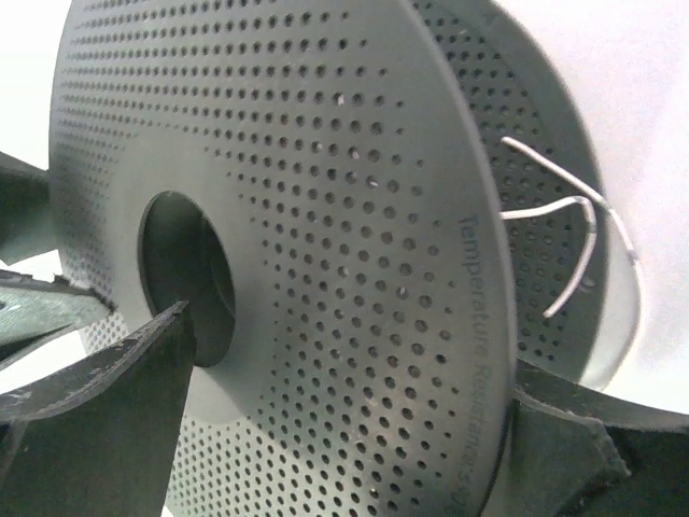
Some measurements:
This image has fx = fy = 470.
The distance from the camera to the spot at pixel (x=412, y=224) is 0.077 m.
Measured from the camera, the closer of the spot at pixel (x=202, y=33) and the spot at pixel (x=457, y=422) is the spot at pixel (x=457, y=422).
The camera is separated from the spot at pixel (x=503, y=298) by 0.070 m.
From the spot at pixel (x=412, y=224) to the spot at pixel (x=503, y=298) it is 0.018 m.
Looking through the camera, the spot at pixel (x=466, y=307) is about 0.075 m away.
